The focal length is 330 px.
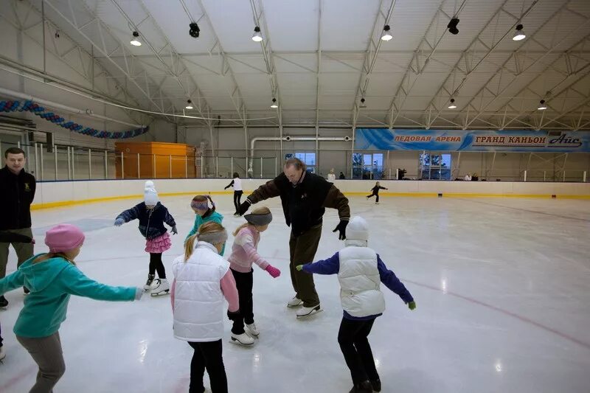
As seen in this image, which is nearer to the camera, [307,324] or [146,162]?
[307,324]

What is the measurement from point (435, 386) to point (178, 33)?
15.5 metres

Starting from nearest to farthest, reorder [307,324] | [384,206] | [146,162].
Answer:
[307,324] < [384,206] < [146,162]

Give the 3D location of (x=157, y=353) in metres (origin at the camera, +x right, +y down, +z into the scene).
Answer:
(-0.96, 1.10, 2.31)

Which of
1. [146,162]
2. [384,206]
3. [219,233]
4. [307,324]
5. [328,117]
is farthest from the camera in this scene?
[328,117]

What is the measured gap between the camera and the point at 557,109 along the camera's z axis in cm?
1922

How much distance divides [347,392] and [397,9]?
44.5 ft

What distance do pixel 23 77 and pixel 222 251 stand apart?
50.9ft

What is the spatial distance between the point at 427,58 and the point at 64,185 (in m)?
14.4

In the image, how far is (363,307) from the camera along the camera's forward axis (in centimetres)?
179

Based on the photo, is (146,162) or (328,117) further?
(328,117)

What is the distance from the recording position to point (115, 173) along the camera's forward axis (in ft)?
47.9

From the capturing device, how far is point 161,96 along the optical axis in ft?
61.4

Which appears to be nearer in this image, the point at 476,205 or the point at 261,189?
the point at 261,189

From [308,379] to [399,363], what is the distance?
2.13 feet

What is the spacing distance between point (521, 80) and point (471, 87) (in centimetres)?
235

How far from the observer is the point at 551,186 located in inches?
668

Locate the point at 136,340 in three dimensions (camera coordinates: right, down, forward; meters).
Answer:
(-1.20, 1.08, 2.49)

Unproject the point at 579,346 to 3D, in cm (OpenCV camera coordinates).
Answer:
(214, 113, 249)

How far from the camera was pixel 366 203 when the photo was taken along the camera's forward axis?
43.0 feet

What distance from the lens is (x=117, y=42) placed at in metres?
15.6

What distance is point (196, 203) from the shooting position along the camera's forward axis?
2822 mm

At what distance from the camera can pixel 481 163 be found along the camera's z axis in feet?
71.6
